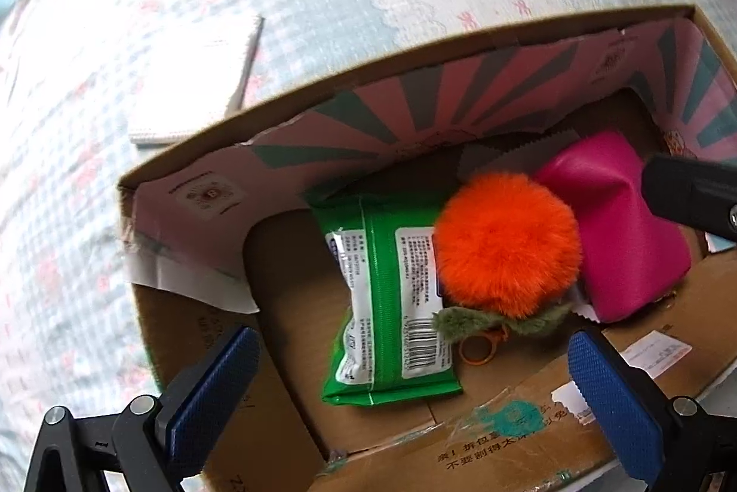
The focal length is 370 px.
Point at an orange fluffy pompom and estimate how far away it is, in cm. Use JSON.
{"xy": [507, 249], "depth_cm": 15.6}
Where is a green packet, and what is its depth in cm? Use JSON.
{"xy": [386, 311], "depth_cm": 16.9}
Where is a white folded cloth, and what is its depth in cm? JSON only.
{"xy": [199, 84], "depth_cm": 22.6}
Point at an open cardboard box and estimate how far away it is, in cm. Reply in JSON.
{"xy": [188, 335], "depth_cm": 13.3}
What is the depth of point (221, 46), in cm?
23.1
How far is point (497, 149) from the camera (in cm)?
22.2
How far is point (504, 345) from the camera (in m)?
0.203
